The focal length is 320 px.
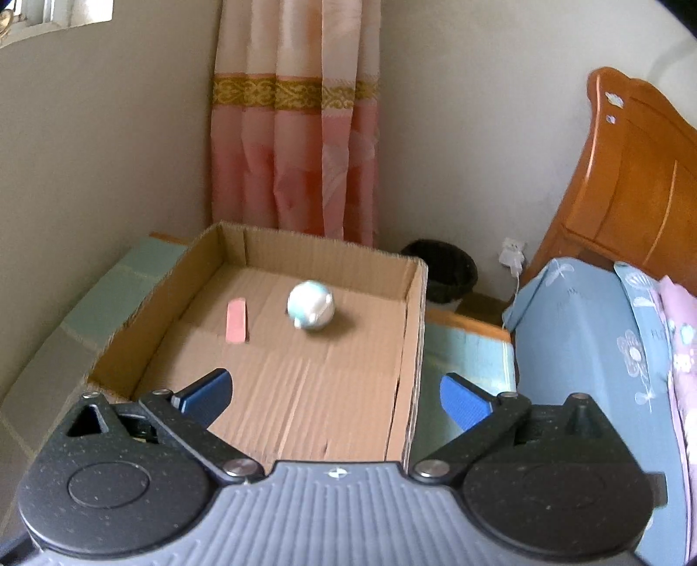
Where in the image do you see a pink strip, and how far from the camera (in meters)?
(236,321), 0.337 meters

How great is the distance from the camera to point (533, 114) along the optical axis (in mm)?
720

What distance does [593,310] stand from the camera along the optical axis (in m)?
0.629

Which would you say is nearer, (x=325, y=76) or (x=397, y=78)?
(x=325, y=76)

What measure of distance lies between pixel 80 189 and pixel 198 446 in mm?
453

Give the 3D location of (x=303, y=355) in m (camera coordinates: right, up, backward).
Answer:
(-0.035, -0.056, -0.321)

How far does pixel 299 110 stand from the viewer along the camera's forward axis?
21.10 inches

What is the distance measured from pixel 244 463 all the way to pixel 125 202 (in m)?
0.521

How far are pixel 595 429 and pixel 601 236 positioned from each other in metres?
0.981

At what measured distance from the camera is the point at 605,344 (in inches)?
21.90

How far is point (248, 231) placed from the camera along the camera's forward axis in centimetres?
37.4

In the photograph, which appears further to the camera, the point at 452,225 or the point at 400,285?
the point at 452,225

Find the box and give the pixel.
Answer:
[412,348]

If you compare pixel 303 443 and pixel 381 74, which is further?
pixel 381 74

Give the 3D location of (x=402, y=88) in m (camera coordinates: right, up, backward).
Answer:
(0.184, 0.610, -0.783)

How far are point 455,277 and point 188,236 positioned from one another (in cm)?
84.2

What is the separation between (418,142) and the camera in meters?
0.884

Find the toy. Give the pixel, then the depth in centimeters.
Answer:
(310, 310), 31.4 centimeters

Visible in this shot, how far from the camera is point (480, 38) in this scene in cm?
61.6

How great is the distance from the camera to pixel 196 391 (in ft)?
0.329
